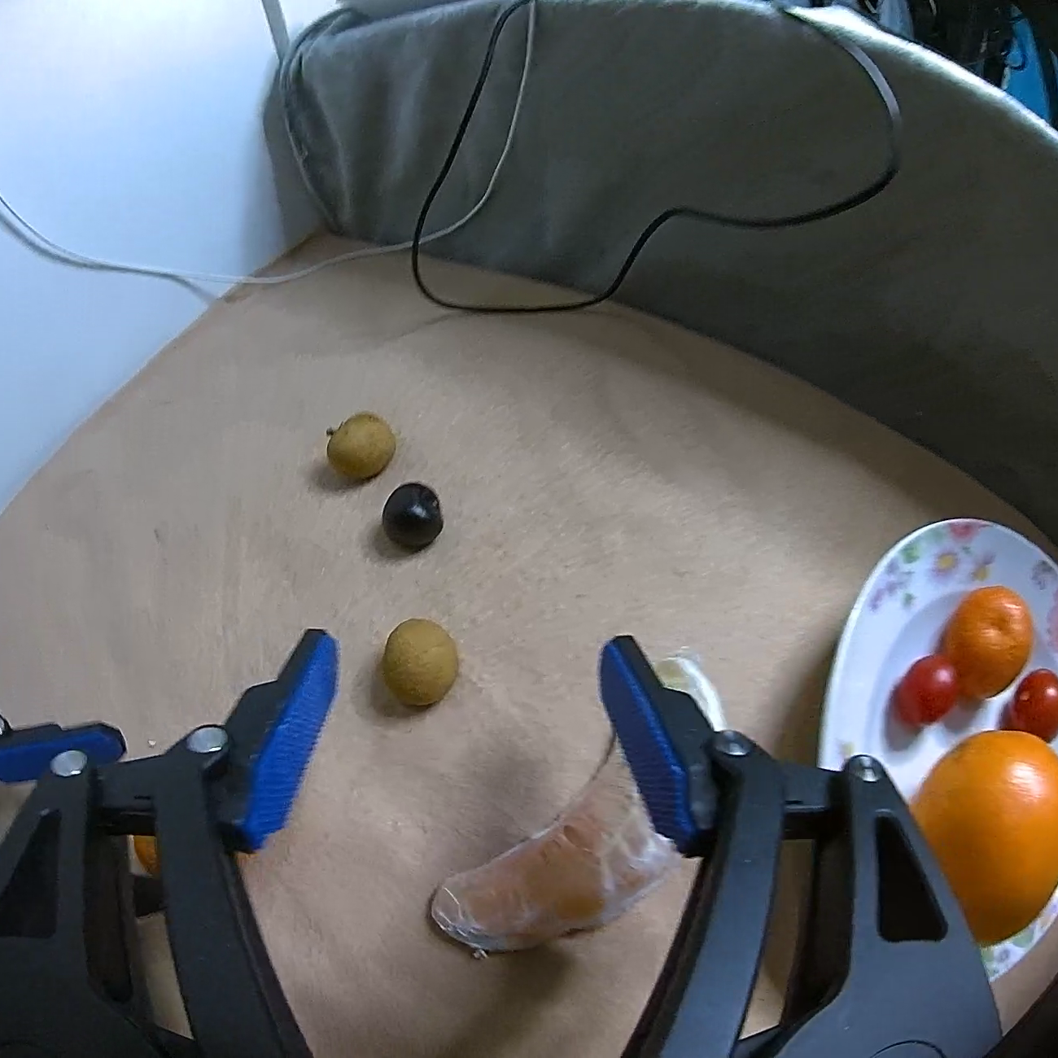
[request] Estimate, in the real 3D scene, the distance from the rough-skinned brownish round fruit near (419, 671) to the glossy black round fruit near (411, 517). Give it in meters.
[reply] 0.061 m
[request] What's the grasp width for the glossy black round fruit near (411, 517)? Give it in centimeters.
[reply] 2.5 cm
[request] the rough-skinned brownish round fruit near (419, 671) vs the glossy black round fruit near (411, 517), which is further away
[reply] the glossy black round fruit
